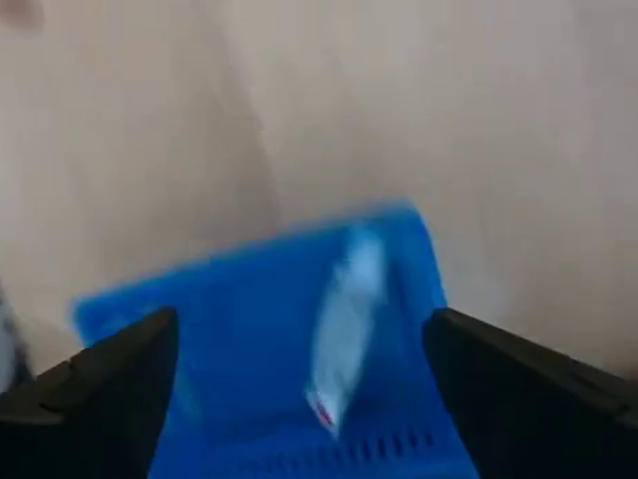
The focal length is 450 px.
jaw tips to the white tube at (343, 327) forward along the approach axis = 72 mm
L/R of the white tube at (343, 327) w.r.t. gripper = Right
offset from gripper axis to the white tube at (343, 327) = Right by 27 mm and down by 43 mm
